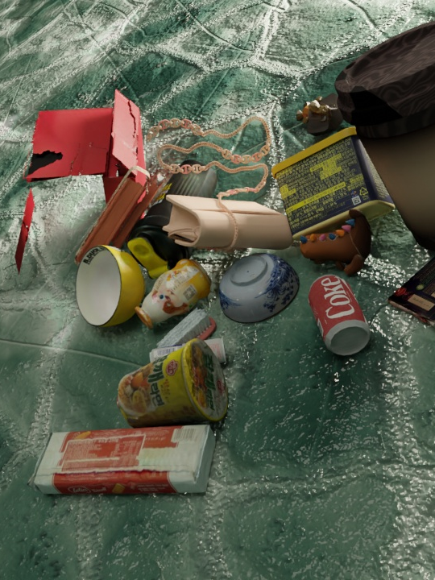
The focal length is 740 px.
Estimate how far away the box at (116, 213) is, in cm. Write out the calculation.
Edges: (132, 177), (77, 263)
True size ≈ 15.7 cm
Size in pixels = √((132 − 77)² + (263 − 177)²) = 102 px
Depth = focal length × true size ÷ size in pixels = 740 × 15.7 ÷ 102 = 113.9 cm
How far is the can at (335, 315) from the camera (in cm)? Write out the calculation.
Edges: (321, 276), (356, 353)
True size ≈ 10.0 cm
Size in pixels = √((356 − 321)² + (353 − 276)²) = 85 px
Depth = focal length × true size ÷ size in pixels = 740 × 10.0 ÷ 85 = 87.1 cm
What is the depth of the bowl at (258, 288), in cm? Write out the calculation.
Edges: (218, 288), (299, 288)
True size ≈ 10.7 cm
Size in pixels = 299 − 218 = 81 px
Depth = focal length × true size ÷ size in pixels = 740 × 10.7 ÷ 81 = 97.8 cm
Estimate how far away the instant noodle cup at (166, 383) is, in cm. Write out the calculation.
Edges: (117, 390), (227, 390)
True size ≈ 13.1 cm
Size in pixels = 227 − 117 = 110 px
Depth = focal length × true size ÷ size in pixels = 740 × 13.1 ÷ 110 = 88.1 cm
